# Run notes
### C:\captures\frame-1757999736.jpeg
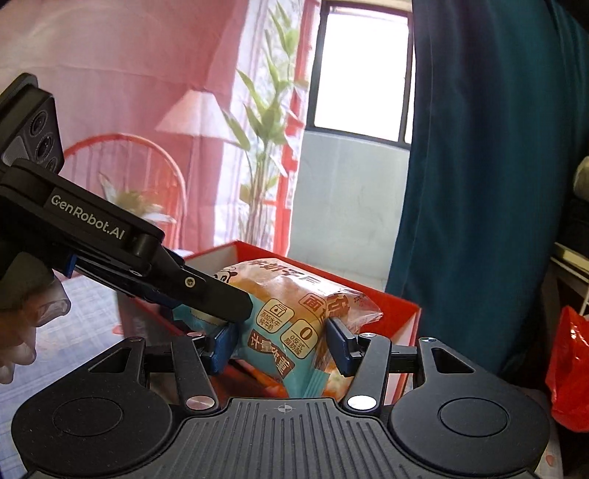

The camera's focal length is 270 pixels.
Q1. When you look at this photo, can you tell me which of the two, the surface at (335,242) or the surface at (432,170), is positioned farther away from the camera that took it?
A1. The surface at (335,242).

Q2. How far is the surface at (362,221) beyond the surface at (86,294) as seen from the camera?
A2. About 156 cm.

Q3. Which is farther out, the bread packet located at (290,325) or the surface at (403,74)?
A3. The surface at (403,74).

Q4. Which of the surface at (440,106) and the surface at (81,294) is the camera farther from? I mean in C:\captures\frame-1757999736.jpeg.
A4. The surface at (81,294).

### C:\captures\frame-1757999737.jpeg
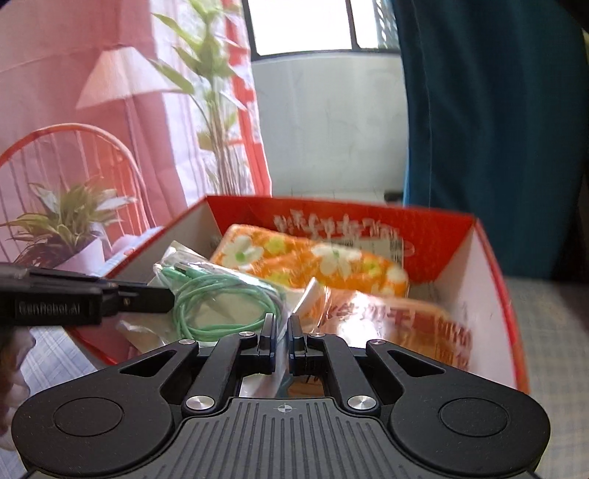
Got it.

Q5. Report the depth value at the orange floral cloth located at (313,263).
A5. About 22 cm.

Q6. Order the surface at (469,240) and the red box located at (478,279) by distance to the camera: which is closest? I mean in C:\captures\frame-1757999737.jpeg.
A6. The red box located at (478,279).

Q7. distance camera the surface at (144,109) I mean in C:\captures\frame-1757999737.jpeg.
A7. About 49 cm.

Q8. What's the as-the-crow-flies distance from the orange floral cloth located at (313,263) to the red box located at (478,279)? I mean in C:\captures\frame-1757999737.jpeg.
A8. About 14 cm.

